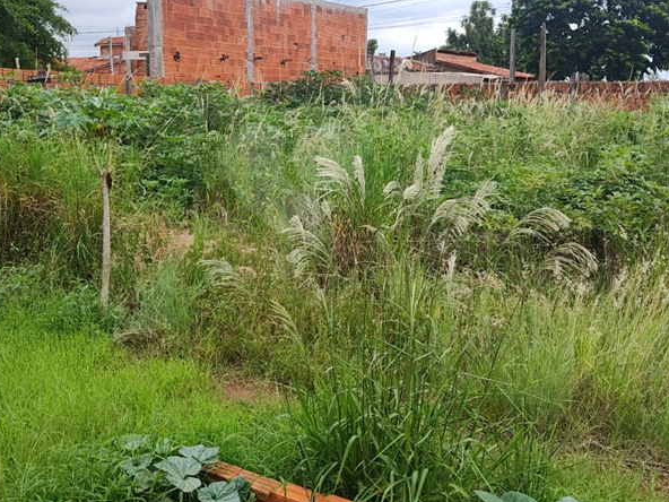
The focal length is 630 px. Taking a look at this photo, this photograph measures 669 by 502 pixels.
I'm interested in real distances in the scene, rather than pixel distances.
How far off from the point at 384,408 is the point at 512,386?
0.59 metres

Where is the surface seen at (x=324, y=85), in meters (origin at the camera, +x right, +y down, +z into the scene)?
(-0.18, -3.02, 11.19)

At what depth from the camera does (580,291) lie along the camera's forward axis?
3.01 metres

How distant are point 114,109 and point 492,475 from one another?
5027 mm

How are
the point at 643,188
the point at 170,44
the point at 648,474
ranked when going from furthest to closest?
the point at 170,44 > the point at 643,188 > the point at 648,474

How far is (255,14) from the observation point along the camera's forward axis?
49.1 feet

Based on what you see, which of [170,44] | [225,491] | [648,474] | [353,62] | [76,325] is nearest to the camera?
[225,491]

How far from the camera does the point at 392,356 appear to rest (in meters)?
2.05

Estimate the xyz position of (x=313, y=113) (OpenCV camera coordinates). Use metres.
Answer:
(-0.27, -1.76, 7.87)

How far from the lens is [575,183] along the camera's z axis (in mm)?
4397

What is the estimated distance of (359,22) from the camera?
1908 cm

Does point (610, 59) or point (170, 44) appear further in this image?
point (610, 59)

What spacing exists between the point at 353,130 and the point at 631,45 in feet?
92.6

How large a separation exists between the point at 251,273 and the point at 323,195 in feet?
2.62

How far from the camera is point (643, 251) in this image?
3809 mm

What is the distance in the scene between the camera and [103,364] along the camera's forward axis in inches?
114

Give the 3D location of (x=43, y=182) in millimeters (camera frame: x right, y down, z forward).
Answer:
(-2055, -482, 4285)

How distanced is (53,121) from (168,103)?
214 cm

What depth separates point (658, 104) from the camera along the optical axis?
711 cm

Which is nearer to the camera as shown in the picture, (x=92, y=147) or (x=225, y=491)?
(x=225, y=491)

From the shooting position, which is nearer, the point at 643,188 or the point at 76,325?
the point at 76,325

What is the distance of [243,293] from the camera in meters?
3.41

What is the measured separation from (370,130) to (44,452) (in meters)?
3.77
